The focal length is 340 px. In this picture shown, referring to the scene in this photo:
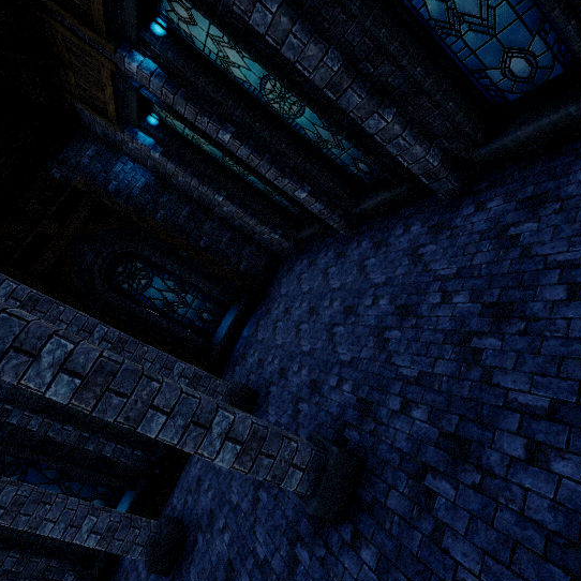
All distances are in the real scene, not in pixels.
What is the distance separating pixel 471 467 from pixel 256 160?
251 inches

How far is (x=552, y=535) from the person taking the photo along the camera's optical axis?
2.36m

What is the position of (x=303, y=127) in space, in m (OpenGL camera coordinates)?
(0.26, 3.04, -6.32)

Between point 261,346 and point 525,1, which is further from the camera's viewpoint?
point 261,346

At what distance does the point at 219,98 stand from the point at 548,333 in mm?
6146

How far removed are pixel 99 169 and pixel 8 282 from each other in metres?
5.23

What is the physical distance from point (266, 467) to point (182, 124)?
7757mm

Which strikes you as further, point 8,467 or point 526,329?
point 8,467

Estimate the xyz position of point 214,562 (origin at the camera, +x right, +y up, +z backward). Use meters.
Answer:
(-1.23, -4.47, -5.78)

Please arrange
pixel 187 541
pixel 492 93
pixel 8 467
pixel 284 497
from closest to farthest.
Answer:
pixel 492 93 → pixel 284 497 → pixel 187 541 → pixel 8 467

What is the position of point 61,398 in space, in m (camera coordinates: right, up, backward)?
(-1.95, -0.92, -3.04)

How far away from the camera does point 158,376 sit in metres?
3.51

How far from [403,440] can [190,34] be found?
6817mm

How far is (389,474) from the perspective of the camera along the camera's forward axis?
376 cm

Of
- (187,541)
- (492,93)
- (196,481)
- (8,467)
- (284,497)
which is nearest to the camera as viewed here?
(492,93)

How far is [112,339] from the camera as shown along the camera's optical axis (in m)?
6.75

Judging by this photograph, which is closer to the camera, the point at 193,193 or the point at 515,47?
the point at 515,47

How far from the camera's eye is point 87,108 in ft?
28.0

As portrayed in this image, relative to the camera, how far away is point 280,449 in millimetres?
3755

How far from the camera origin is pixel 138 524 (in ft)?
22.6

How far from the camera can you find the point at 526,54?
142 inches

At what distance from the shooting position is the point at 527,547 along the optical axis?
244 centimetres

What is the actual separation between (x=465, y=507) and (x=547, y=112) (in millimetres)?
4235
